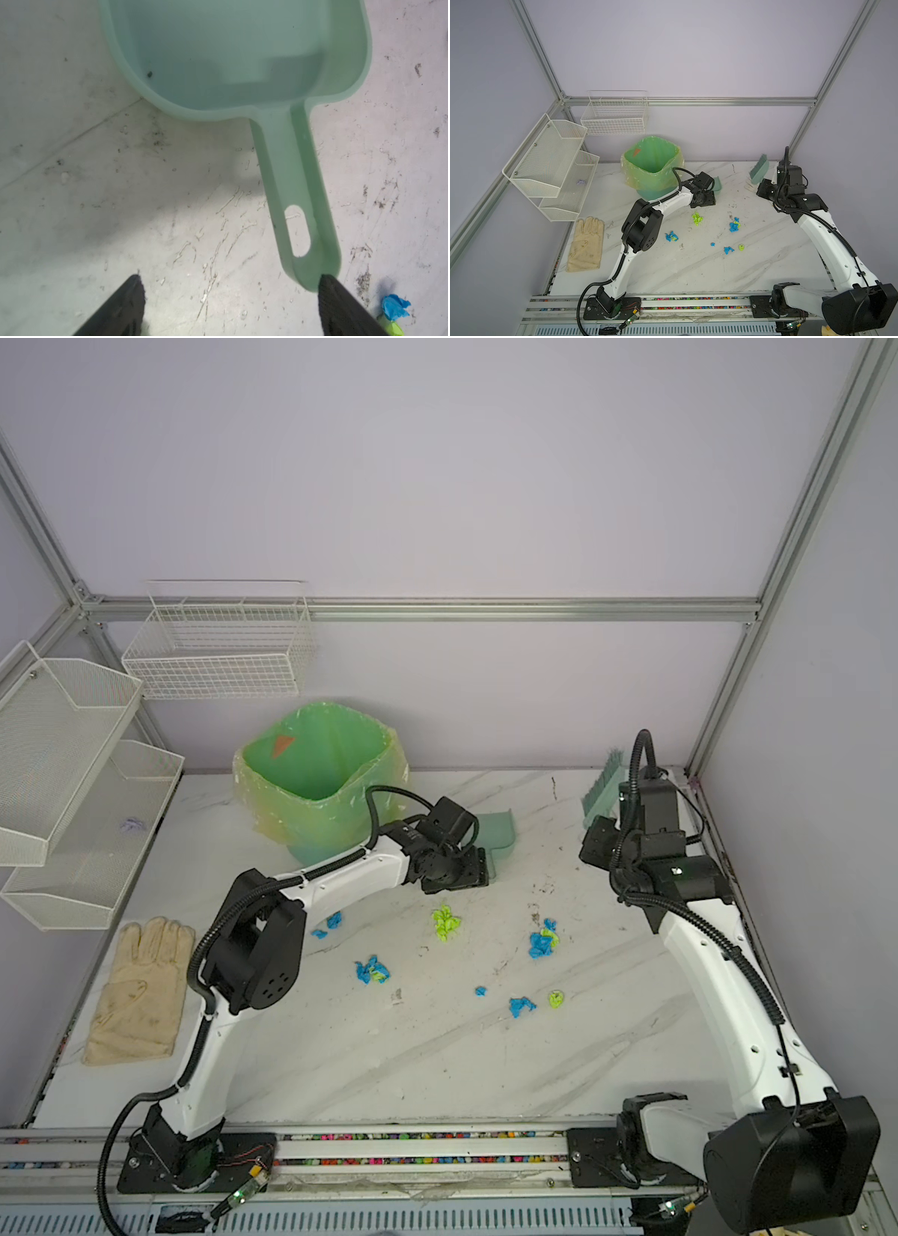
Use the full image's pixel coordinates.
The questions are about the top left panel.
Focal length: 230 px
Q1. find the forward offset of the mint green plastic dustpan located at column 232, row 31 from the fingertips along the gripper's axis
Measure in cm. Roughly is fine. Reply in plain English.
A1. Along the tool axis, the mint green plastic dustpan located at column 232, row 31 sits beyond the tool tip by 9 centimeters.

